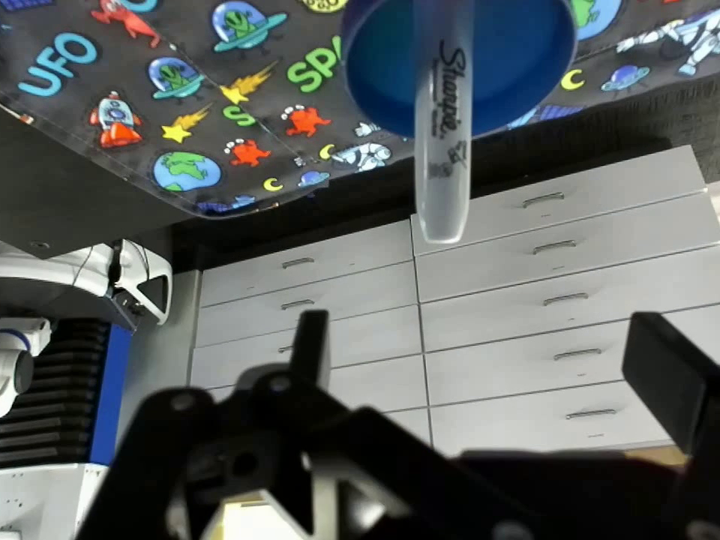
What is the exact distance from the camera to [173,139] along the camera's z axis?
335 millimetres

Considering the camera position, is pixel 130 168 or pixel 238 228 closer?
pixel 130 168

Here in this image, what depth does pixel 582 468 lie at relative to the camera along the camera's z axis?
9.2 centimetres

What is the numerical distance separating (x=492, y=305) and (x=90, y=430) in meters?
1.311

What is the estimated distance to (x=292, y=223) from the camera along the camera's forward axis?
210.3 cm

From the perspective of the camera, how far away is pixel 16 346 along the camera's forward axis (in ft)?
5.169

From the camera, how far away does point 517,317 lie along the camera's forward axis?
158.9 cm

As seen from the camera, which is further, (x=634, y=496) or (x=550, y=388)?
(x=550, y=388)

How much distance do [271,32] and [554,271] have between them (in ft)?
4.804

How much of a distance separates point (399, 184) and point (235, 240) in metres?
0.728

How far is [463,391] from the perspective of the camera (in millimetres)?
1568

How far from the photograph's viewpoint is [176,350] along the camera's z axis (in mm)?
2122

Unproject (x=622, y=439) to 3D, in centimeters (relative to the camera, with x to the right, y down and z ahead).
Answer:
(64.6, 41.5, 133.3)

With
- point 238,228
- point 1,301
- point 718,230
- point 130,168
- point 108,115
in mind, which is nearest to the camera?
point 108,115

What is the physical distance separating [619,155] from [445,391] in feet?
2.928

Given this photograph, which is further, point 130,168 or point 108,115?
point 130,168

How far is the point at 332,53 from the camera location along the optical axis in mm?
278

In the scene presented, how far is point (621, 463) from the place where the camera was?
0.307ft

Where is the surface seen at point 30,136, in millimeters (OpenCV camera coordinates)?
(-192, -78, 328)

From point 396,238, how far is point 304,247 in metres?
0.380

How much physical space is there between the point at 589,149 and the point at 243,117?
5.182 ft

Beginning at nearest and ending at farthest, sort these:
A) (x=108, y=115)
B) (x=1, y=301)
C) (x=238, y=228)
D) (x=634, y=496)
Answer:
(x=634, y=496) < (x=108, y=115) < (x=1, y=301) < (x=238, y=228)

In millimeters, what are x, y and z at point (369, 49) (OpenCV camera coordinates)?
(4, -83, 208)
